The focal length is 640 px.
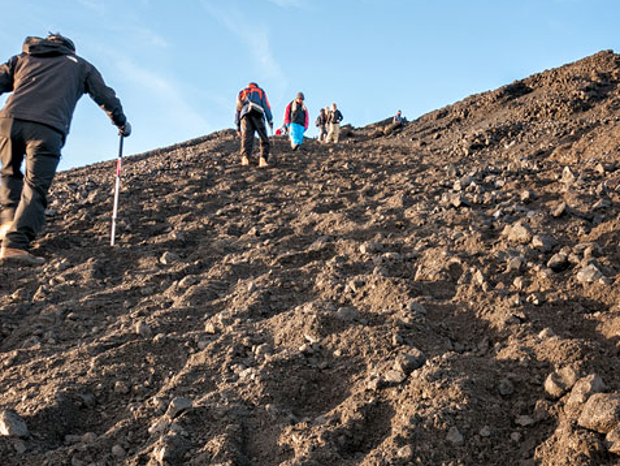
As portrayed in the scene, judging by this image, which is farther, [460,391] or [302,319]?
[302,319]

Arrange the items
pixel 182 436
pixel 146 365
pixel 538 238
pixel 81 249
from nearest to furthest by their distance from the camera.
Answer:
pixel 182 436
pixel 146 365
pixel 538 238
pixel 81 249

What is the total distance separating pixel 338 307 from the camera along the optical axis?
5196 mm

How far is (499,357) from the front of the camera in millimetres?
4079

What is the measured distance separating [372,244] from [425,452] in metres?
3.47

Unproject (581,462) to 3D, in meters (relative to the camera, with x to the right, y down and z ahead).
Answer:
(1.34, 1.13, 2.96)

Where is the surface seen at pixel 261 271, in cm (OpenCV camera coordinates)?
(-45, 40, 654)

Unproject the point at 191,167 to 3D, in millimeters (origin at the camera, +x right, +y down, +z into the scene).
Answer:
(-2284, -1270, 13469)

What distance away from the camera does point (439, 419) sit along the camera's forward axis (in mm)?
3403

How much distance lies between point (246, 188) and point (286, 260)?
4778mm

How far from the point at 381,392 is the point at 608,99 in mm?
13862

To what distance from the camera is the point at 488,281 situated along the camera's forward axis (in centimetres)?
522

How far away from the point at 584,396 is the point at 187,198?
26.3 feet

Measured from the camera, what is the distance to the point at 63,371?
4.77 m

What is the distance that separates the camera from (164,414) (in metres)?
4.04

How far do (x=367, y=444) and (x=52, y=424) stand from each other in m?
1.97

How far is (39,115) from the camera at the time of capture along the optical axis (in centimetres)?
828

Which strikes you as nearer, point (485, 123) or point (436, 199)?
point (436, 199)

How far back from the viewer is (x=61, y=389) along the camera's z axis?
4.42m

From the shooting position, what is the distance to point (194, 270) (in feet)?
22.8

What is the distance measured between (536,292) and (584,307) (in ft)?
1.42

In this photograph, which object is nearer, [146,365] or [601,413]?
[601,413]

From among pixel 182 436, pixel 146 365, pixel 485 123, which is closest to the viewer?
pixel 182 436
